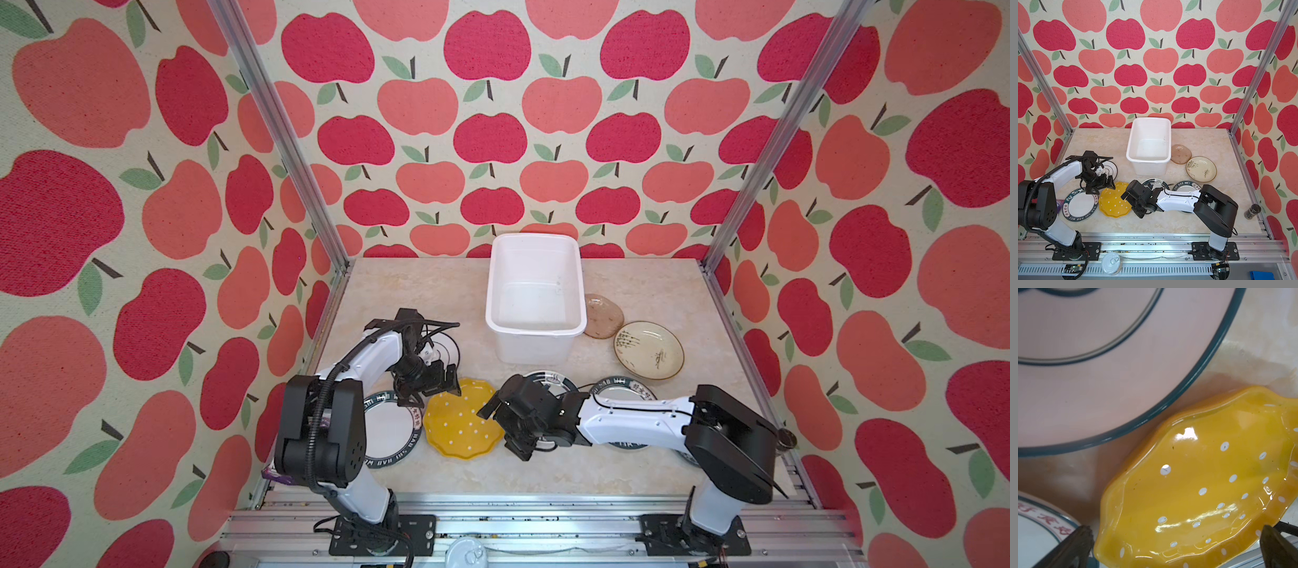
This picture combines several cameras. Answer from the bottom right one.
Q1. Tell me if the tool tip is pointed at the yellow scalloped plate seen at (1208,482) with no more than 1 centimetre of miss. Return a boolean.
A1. False

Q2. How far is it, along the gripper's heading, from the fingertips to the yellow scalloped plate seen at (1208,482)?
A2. Around 5.3 centimetres to go.

